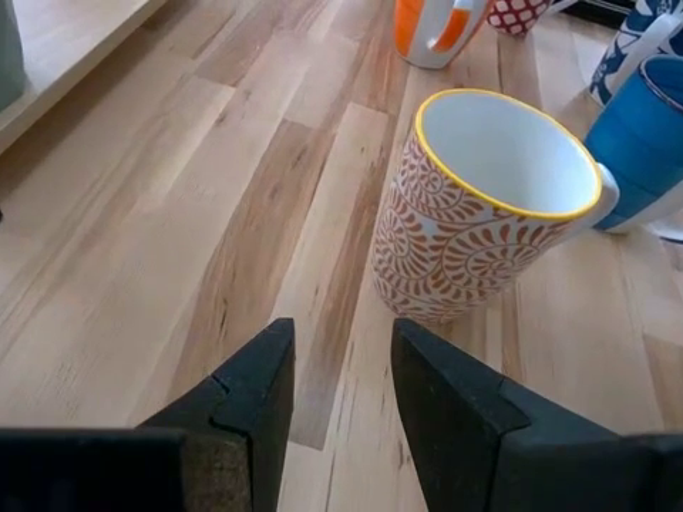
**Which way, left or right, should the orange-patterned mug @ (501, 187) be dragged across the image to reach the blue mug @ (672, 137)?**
right

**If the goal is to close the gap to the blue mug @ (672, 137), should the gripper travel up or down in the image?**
up

